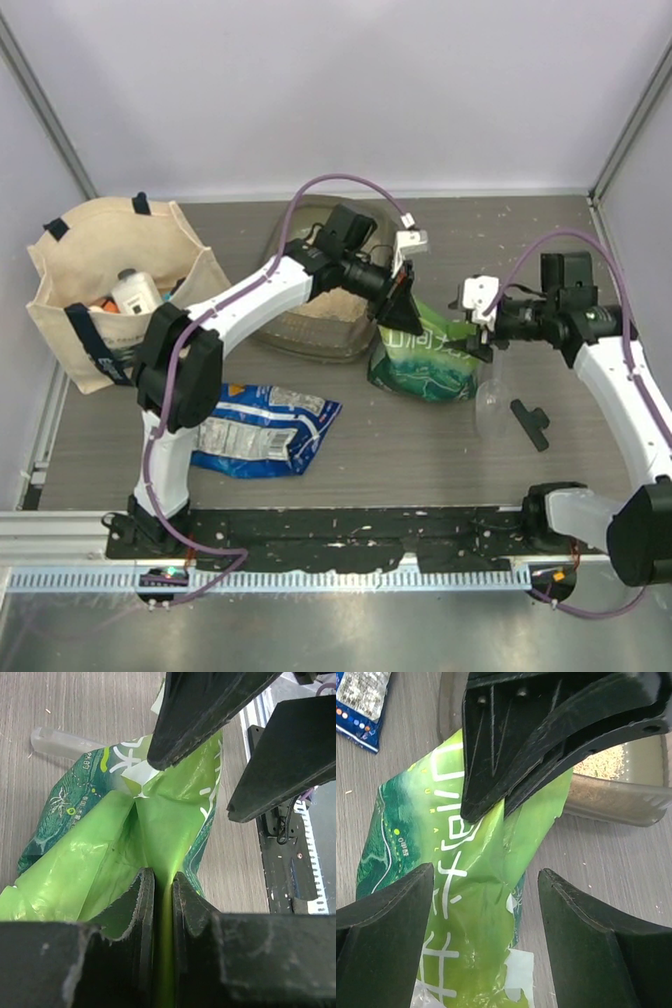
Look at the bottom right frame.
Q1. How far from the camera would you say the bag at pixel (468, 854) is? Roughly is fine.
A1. The camera is separated from the bag at pixel (468, 854) by 16 cm.

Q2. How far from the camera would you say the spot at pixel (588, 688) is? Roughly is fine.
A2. The camera is separated from the spot at pixel (588, 688) by 11 cm.

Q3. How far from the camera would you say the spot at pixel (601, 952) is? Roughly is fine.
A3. The camera is separated from the spot at pixel (601, 952) by 7 cm.

